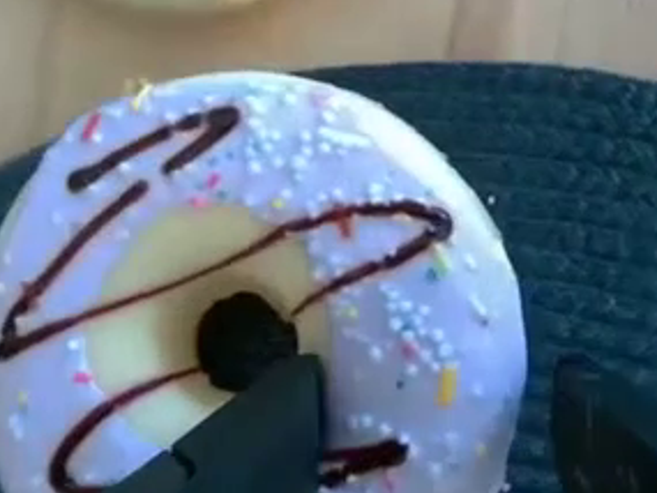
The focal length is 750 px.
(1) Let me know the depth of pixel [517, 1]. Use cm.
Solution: 13.1cm
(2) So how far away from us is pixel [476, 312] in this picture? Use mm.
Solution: 97mm
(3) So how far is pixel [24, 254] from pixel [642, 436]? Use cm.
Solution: 8.4cm
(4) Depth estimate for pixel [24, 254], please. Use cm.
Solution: 10.8cm
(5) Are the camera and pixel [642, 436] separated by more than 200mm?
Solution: no
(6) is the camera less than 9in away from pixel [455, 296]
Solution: yes
